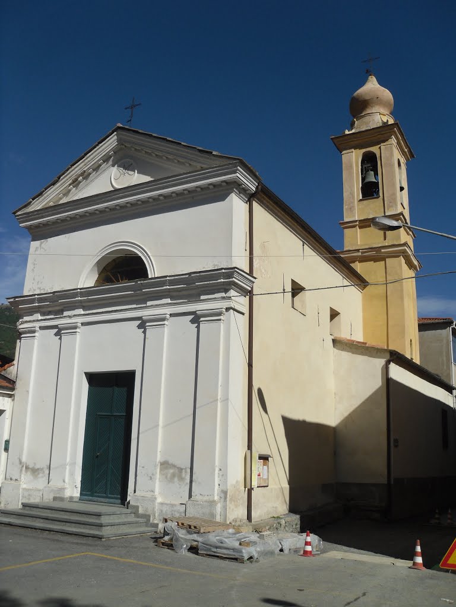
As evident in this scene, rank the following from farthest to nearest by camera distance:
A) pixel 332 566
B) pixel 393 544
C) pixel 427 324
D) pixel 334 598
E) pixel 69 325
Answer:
1. pixel 427 324
2. pixel 69 325
3. pixel 393 544
4. pixel 332 566
5. pixel 334 598

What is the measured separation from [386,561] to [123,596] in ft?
16.1

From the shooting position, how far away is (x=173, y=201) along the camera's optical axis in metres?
12.9

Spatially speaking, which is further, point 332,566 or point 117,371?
point 117,371

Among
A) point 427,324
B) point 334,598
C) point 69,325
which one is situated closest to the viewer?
point 334,598

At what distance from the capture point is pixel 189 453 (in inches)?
439

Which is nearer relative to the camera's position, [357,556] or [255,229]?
[357,556]

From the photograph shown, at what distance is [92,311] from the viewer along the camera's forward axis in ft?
43.8

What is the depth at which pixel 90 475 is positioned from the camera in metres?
12.6

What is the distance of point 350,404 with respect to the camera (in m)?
15.7

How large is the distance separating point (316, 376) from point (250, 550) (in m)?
6.67

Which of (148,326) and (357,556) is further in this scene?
(148,326)

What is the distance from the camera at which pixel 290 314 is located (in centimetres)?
1394

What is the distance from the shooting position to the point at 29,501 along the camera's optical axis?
42.3 feet

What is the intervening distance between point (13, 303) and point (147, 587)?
944cm

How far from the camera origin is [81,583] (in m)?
7.12

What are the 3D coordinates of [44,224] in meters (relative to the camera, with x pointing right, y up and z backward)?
(-4.85, 2.08, -14.93)

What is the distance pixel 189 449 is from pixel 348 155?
14.6 m

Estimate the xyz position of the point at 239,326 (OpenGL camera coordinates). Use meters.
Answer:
(0.24, -0.47, -11.66)

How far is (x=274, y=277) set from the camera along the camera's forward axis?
43.6 ft

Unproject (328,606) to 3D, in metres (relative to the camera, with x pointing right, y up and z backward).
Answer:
(1.16, -3.51, -6.52)

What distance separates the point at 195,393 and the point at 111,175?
618cm

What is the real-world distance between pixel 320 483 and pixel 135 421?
214 inches
